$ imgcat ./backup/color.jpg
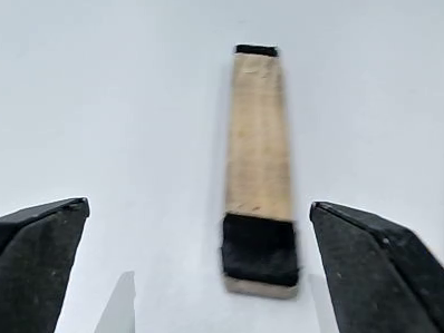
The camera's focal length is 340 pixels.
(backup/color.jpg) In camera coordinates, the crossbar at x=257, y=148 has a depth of 12.8 cm.
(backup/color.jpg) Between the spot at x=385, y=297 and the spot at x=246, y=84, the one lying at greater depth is the spot at x=246, y=84.
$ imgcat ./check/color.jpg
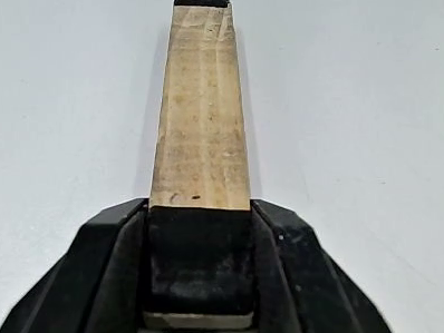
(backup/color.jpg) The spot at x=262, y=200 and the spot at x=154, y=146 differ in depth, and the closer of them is the spot at x=262, y=200.
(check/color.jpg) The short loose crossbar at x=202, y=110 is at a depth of 11.5 cm.
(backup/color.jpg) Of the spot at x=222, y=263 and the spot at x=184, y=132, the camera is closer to the spot at x=222, y=263.
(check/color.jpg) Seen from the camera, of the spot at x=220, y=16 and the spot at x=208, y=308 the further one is the spot at x=220, y=16.
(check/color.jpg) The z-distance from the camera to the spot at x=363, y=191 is 11.6 cm.
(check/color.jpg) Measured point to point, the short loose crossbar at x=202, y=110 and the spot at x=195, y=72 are 1.8 cm apart.
